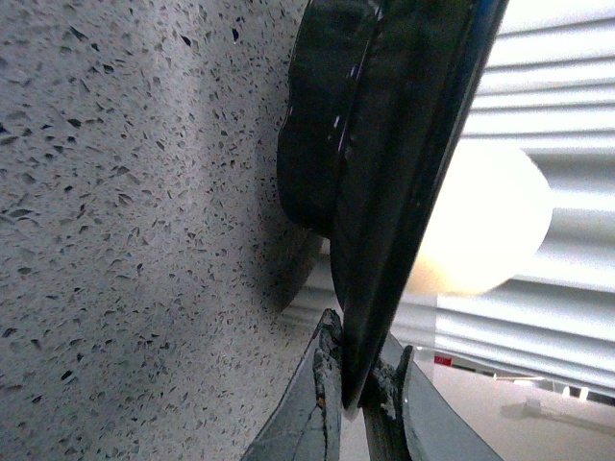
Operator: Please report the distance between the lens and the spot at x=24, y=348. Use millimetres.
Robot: ~76 millimetres
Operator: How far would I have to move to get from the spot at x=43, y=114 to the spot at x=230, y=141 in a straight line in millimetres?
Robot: ~60 millimetres
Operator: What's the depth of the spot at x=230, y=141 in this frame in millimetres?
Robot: ~129 millimetres
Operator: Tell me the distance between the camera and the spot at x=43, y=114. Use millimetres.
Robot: ~76 millimetres
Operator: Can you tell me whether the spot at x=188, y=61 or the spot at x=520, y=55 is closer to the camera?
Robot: the spot at x=188, y=61
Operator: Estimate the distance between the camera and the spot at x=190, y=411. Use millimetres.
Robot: ~121 millimetres
